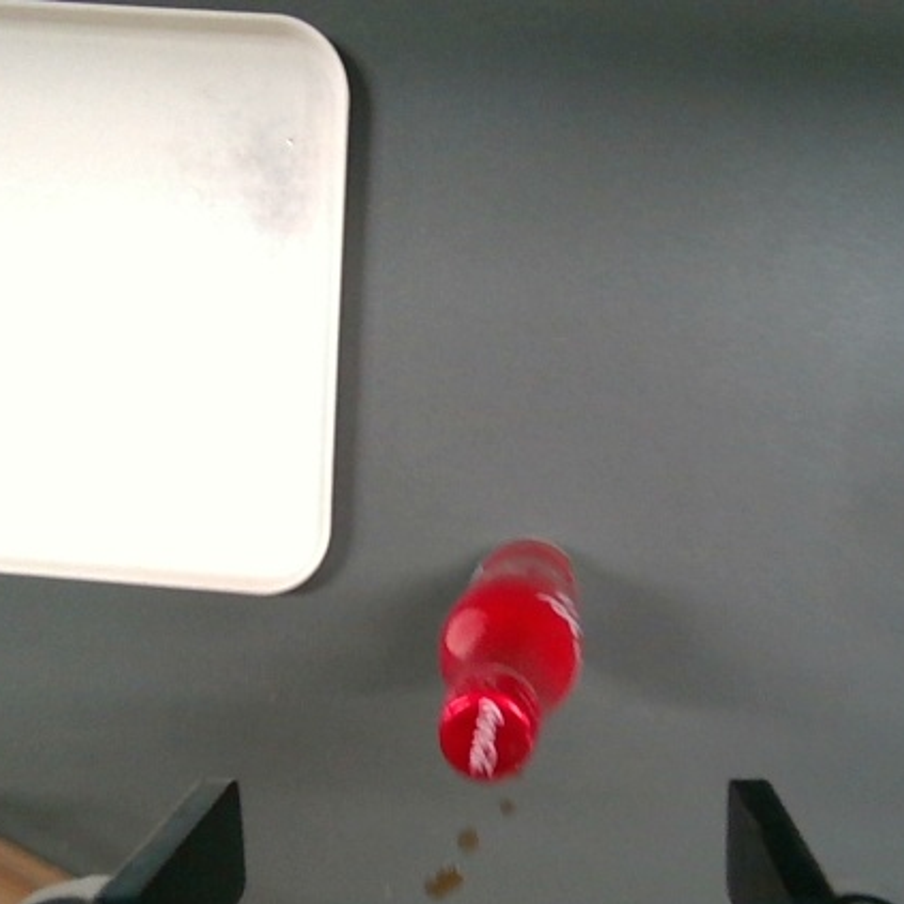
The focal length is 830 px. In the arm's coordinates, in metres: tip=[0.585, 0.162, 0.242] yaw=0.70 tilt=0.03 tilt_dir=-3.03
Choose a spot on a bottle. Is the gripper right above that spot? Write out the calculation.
Bottle: pixel (509, 635)
Where the gripper would land: (504, 659)
Gap right in the image ~ 0.000 m
Gap up in the image ~ 0.000 m
Image right, in the arm's axes = (cos(yaw), sin(yaw)) = (cos(0.70), sin(0.70)) = (0.765, 0.644)
Image up, in the arm's axes = (-sin(yaw), cos(yaw)) = (-0.644, 0.765)
Move = gap right * image right + gap up * image up = 0.000 * (0.765, 0.644) + 0.000 * (-0.644, 0.765) = (0.000, 0.000) m
New position = tip + move = (0.585, 0.162) + (0.000, 0.000) = (0.585, 0.162) m
Length of the move = sqrt(0.000**2 + 0.000**2) = 0.000 m
Lined up (within 0.02 m)? 0.000 < 0.02, so yes
